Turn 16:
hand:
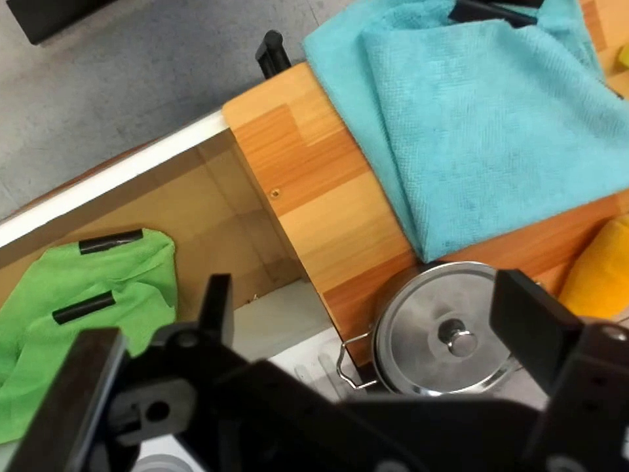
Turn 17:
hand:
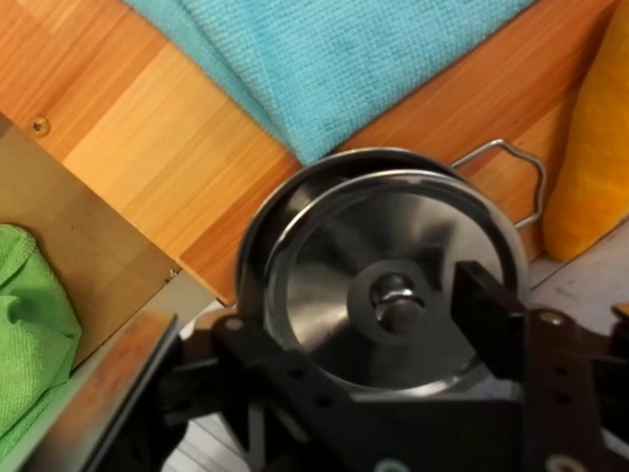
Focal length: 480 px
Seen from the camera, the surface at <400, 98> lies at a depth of 18.4 centimetres.
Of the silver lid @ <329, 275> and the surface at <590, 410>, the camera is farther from the silver lid @ <329, 275>.
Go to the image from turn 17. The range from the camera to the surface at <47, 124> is 18.3 centimetres.
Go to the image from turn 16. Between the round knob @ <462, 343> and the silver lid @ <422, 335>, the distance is 2.7 centimetres.
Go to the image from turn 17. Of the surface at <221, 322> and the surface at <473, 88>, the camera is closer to the surface at <221, 322>.
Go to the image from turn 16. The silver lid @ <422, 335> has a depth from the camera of 32.1 centimetres.
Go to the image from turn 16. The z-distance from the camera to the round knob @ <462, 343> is 32.3 centimetres.
